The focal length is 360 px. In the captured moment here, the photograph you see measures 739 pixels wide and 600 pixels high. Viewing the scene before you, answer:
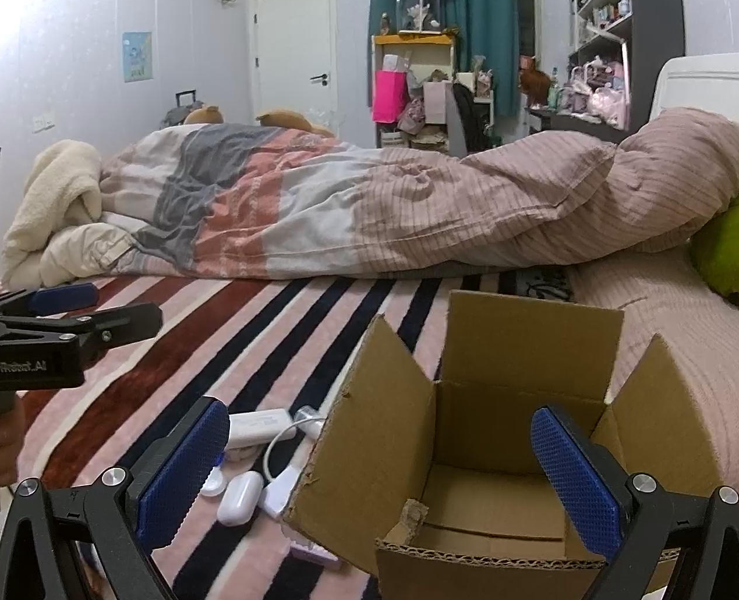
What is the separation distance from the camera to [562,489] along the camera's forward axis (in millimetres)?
80

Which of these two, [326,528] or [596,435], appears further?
[596,435]

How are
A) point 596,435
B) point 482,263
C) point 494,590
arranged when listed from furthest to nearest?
point 482,263 > point 596,435 > point 494,590

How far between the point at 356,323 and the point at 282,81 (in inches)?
126.91

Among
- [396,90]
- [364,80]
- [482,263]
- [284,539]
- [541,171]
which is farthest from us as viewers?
[364,80]

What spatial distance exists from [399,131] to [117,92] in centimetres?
213.1

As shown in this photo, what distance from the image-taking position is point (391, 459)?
193mm

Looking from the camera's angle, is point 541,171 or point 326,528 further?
point 541,171

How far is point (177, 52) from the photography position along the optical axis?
79.68 inches

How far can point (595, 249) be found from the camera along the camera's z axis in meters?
0.471

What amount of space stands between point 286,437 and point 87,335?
0.828 ft

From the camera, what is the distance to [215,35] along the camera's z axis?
2.295 meters

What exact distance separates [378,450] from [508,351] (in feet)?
0.371

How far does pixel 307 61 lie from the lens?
2.674 meters

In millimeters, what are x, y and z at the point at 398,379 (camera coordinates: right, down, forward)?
(18, 50, 220)

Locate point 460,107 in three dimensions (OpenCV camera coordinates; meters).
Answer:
(0.501, -1.068, 1.737)

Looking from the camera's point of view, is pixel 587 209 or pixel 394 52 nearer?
pixel 587 209

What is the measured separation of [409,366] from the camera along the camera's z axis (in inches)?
9.19

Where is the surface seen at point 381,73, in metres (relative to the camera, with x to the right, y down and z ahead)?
(0.076, -1.651, 2.235)

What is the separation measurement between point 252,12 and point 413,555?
3901mm

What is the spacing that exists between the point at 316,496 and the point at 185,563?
0.198 m

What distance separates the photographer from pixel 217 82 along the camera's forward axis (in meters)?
2.525

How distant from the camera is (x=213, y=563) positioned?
21.1 cm
